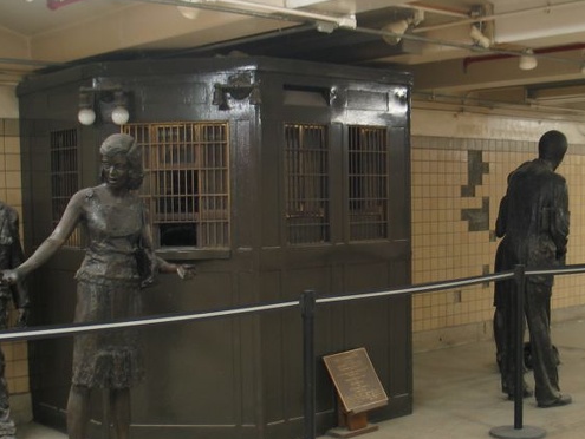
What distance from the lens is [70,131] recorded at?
5463mm

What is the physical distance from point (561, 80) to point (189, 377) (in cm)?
486

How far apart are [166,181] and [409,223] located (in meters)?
1.74

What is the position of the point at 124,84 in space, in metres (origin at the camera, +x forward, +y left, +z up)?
(5.20, 0.99, 0.80)

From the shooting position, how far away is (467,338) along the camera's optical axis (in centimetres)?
861

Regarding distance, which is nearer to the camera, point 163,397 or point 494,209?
point 163,397

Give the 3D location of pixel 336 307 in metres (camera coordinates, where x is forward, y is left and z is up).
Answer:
(5.48, -0.28, -0.56)

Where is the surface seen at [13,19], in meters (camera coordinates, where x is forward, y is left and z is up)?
(5.66, 1.78, 1.27)

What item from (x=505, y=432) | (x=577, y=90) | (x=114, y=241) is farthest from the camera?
(x=577, y=90)

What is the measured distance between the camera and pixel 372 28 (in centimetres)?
542

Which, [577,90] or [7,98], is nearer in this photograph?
[7,98]

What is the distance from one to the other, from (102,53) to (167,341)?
1.94 metres

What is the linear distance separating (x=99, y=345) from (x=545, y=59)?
4656mm

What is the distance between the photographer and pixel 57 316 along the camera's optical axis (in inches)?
220

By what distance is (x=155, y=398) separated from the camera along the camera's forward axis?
5.15 m

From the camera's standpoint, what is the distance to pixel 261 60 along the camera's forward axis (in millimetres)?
5117

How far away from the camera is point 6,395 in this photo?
17.4ft

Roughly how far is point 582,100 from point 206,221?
5358mm

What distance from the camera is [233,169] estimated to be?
513cm

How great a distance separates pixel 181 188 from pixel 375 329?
1.61 metres

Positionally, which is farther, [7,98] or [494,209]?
[494,209]

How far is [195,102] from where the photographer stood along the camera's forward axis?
5.13 meters

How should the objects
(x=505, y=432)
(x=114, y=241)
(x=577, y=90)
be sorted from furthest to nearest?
(x=577, y=90) > (x=505, y=432) > (x=114, y=241)
